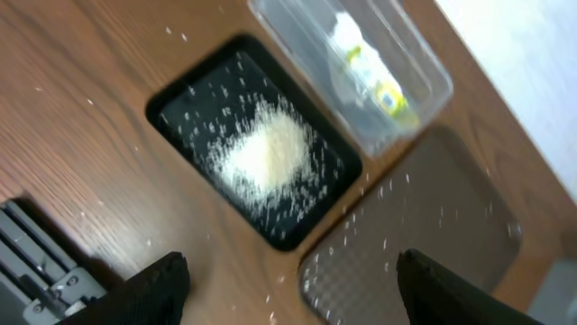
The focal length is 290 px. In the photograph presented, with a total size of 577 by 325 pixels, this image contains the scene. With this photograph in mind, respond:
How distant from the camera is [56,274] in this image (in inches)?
12.67

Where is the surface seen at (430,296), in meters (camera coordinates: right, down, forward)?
(0.037, 0.035, 0.076)

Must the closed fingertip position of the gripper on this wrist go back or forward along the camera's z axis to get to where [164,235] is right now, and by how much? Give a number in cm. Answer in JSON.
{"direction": "forward", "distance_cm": 28.5}

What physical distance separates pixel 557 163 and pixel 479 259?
0.300 metres

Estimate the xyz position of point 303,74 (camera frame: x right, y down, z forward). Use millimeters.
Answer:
(20, -140, 464)

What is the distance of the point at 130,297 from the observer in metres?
0.073

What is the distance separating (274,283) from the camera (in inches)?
16.45

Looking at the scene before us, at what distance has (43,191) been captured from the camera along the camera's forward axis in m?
0.345

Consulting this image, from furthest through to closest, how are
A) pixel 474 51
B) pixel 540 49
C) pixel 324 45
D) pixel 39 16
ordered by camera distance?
pixel 474 51, pixel 540 49, pixel 324 45, pixel 39 16

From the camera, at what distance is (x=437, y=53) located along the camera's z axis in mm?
567

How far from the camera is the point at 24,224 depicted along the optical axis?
0.324 metres

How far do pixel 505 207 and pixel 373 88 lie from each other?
0.367 meters

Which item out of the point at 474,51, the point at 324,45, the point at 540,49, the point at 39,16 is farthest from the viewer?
the point at 474,51

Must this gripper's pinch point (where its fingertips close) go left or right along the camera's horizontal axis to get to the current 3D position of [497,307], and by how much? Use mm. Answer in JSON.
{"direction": "right", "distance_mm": 44}

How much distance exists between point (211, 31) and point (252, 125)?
0.151 metres

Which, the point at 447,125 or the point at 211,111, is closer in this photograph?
the point at 211,111

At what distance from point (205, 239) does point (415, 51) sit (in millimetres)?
409

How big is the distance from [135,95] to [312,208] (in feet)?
0.959

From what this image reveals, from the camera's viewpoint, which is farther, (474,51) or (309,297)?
(474,51)

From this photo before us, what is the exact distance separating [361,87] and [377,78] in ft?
0.095

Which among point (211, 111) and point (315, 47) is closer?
point (211, 111)

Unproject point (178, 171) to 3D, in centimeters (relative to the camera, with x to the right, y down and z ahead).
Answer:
(-15.1, 1.1, 39.4)

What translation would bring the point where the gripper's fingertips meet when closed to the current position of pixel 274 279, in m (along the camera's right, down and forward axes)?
(-0.022, 0.133, 0.323)

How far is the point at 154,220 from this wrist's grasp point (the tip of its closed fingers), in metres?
0.336

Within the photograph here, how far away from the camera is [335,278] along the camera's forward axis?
17.51 inches

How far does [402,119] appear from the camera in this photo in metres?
0.502

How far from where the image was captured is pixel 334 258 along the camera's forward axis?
447mm
